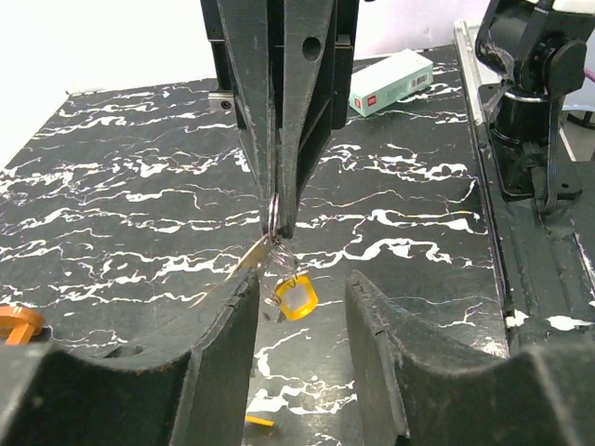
distance camera the yellow key tag at (x=296, y=296)
I need it in cm.
Answer: 17.5
I need to line up with the yellow key tag at (x=296, y=296). How far sideways (cm)? Positive means right.
Answer: -0.2
